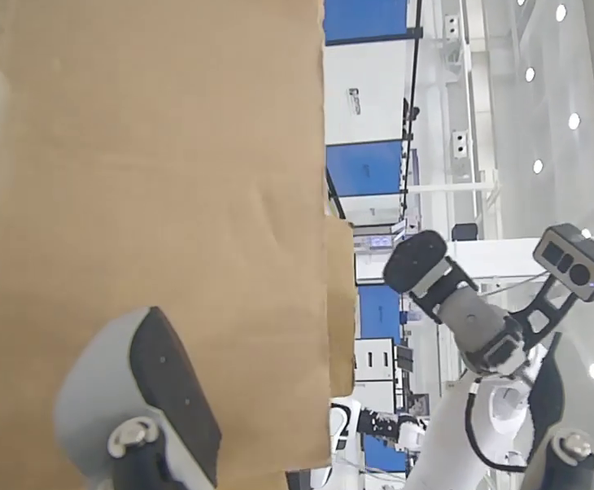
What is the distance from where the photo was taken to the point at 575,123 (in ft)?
15.975

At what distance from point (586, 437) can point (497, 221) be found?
21.896 ft

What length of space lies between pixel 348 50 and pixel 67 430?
3.357 metres

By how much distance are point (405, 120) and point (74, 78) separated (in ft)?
12.575

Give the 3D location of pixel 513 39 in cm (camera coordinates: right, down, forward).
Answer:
(329.5, -319.0, 604.2)

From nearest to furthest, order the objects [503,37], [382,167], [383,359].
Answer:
[383,359]
[382,167]
[503,37]

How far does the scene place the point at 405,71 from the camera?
3203 millimetres

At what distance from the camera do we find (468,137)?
603.7 cm

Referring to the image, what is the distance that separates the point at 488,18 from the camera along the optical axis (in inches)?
239.60

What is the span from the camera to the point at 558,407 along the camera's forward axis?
0.264 ft

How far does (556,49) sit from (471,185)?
2.072 m

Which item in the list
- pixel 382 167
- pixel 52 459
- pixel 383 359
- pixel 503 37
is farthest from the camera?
pixel 503 37

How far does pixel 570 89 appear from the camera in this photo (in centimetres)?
495.9

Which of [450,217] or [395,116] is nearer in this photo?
[395,116]

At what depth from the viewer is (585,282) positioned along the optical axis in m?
0.284

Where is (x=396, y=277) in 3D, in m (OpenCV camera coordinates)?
(0.086, 0.027, 0.330)

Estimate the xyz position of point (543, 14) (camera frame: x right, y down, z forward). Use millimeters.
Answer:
(3385, -3239, 5373)

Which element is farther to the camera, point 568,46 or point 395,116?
point 568,46

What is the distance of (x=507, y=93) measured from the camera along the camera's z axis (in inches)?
234.59

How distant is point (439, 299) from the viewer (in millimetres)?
330

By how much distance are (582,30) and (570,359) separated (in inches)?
255.76

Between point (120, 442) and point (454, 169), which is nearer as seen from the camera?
point (120, 442)

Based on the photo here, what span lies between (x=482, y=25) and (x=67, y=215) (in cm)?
739.8
